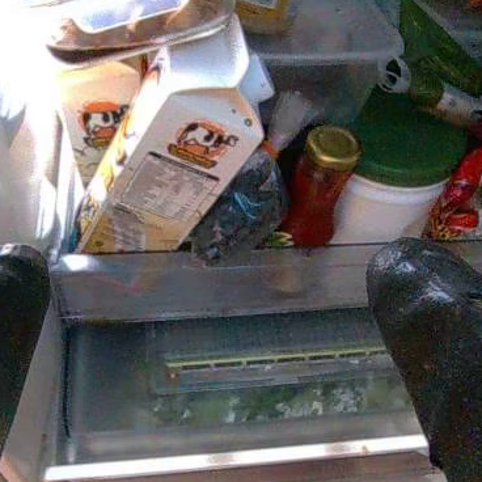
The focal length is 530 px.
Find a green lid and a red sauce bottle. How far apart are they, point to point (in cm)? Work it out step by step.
Green lid: at (414, 149), depth ≈ 38.5 cm
Red sauce bottle: at (326, 163), depth ≈ 35.7 cm
Difference in the image plane ≈ 7.3 cm
Depth difference = 38.5 - 35.7 = 2.8 cm
Distance = sqrt(difference in the image plane^2 + depth difference^2) = sqrt(7.3^2 + 2.8^2) = 7.8 cm
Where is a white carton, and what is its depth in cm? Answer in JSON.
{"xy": [190, 132], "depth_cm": 31.9}
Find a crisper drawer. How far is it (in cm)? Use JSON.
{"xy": [122, 287], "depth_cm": 42.5}
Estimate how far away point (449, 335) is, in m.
0.076
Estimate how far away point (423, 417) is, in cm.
8.3
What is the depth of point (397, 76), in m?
0.344
